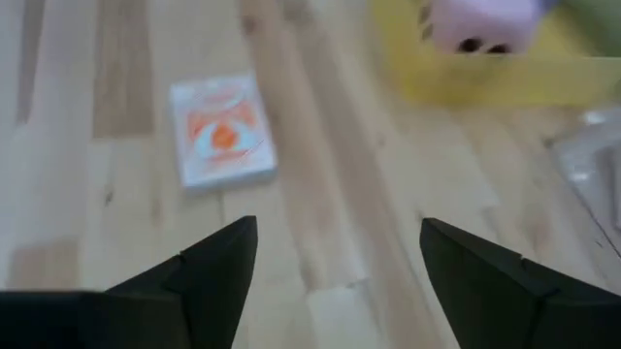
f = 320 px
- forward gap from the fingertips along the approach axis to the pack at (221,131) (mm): 154
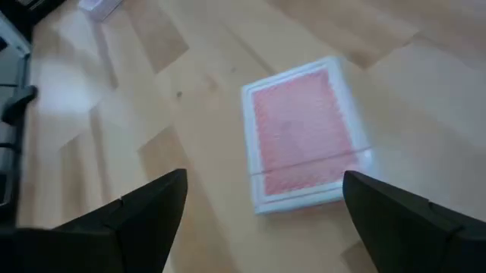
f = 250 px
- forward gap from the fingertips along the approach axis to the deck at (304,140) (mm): 54
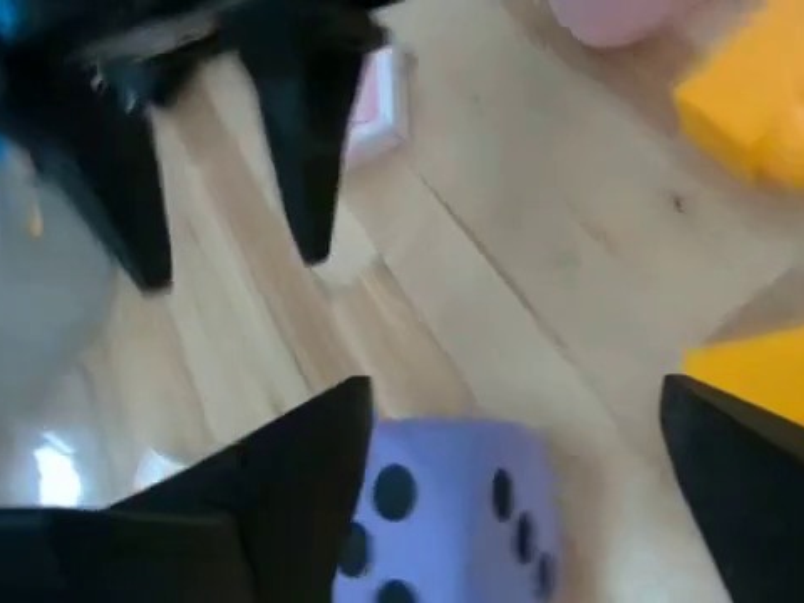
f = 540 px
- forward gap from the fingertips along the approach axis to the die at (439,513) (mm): 29
